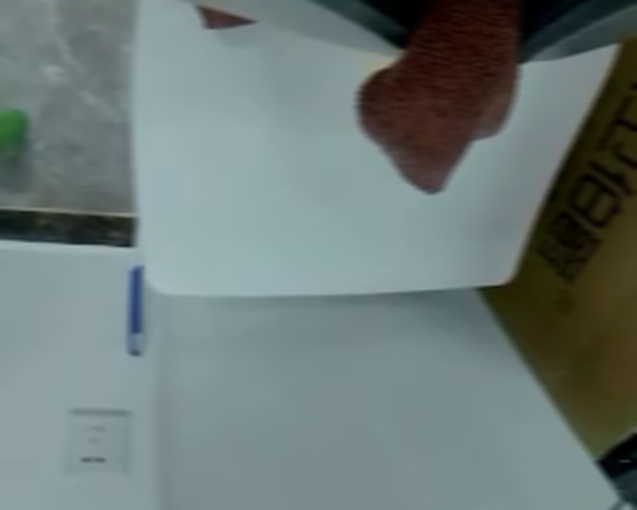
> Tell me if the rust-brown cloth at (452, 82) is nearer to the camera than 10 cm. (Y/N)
Y
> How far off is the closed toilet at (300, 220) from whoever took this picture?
~27.0 cm
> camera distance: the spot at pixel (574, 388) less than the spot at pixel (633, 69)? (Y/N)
N
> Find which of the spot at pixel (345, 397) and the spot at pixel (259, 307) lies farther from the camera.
the spot at pixel (259, 307)
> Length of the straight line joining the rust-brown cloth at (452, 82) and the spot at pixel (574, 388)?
~45.3 cm
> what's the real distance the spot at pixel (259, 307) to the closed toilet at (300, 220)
~10.2 cm
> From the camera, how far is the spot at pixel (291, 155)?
~24.2 cm
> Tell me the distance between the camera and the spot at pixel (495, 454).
~23.3 cm
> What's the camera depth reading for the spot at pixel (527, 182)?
~28.0 cm
